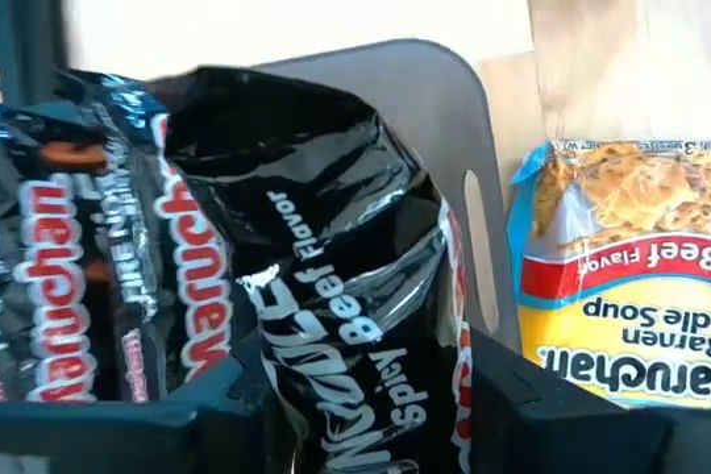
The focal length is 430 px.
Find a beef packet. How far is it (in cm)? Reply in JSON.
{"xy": [317, 196], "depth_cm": 6.0}
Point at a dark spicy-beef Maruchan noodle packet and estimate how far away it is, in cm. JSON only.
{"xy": [30, 156], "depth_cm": 12.3}
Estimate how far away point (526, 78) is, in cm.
20.5
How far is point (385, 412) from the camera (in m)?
0.06
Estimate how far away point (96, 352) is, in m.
0.12
